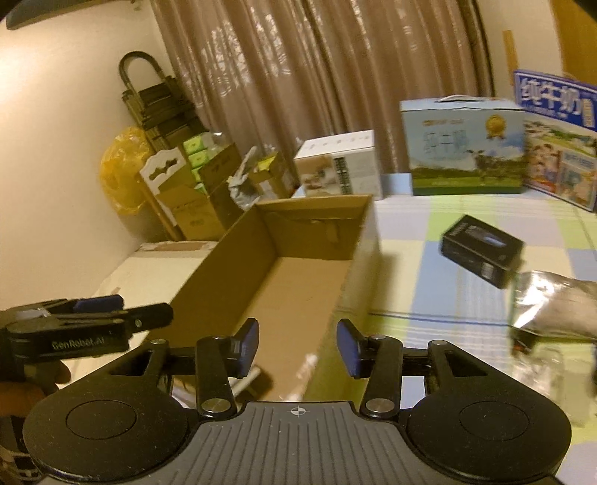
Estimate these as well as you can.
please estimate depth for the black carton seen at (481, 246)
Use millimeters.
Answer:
Depth: 363 millimeters.
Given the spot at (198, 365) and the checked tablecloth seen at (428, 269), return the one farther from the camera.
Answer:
The checked tablecloth seen at (428, 269) is the more distant one.
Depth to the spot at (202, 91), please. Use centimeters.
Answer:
Looks like 160.8 centimeters.
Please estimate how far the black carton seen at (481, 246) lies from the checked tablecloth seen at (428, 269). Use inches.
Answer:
They're about 3.8 inches apart.
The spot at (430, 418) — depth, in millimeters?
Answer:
Depth: 49 millimeters.
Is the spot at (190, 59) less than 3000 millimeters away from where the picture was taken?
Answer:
yes
